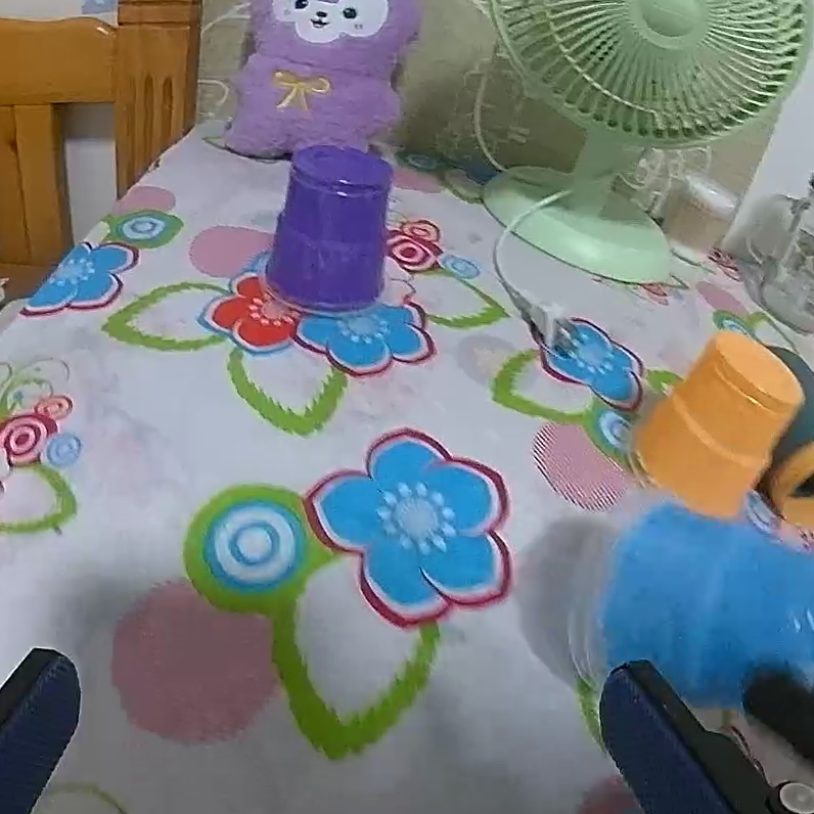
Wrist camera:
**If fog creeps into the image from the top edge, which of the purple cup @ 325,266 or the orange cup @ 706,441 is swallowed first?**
The purple cup

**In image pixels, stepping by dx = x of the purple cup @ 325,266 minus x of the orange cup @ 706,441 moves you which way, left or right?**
Left

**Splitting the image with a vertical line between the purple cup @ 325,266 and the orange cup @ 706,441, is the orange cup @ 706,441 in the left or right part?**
Right

